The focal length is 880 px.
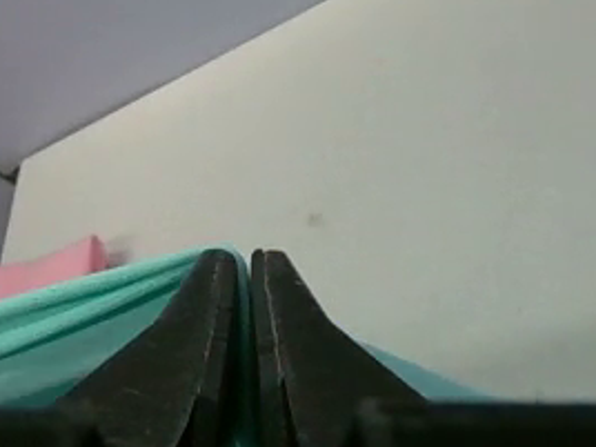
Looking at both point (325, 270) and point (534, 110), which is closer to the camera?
point (534, 110)

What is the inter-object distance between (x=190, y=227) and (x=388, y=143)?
23.2cm

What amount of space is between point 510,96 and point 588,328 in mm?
204

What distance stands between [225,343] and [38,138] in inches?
41.61

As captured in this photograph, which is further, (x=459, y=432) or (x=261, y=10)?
(x=261, y=10)

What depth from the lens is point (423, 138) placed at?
2.417ft

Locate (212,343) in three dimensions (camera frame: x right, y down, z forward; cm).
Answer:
(-1.0, 1.4, 10.2)

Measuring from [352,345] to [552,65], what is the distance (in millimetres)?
633

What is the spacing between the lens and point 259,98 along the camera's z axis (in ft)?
2.954

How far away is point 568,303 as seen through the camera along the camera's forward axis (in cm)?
59.9

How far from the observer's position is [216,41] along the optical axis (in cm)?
94.9

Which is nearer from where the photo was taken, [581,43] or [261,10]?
[581,43]

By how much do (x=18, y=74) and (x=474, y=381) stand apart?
64.0 centimetres

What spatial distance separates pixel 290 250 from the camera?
30.75 inches

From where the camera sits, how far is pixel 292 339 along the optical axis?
100mm

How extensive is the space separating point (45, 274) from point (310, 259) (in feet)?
1.052

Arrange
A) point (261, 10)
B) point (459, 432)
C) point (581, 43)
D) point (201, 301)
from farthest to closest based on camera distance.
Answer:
point (261, 10)
point (581, 43)
point (201, 301)
point (459, 432)

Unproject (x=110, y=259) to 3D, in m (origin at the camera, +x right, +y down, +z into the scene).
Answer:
(-0.203, 0.038, 0.943)

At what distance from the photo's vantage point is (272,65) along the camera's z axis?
911 mm

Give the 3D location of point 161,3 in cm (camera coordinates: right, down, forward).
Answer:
(-14.2, -22.9, 88.8)

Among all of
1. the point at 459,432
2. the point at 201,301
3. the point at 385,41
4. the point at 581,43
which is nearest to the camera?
the point at 459,432

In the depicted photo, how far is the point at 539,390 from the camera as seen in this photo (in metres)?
0.588

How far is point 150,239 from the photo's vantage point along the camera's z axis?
0.915m
